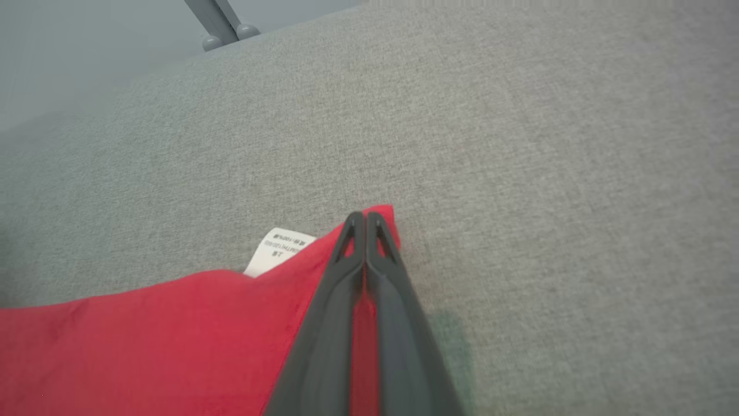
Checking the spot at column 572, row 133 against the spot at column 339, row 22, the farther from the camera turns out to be the spot at column 339, row 22.
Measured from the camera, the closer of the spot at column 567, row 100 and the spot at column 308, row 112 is the spot at column 567, row 100.
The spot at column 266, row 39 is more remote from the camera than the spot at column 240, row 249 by 102 millimeters.
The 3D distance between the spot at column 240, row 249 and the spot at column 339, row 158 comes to 72 millimeters.
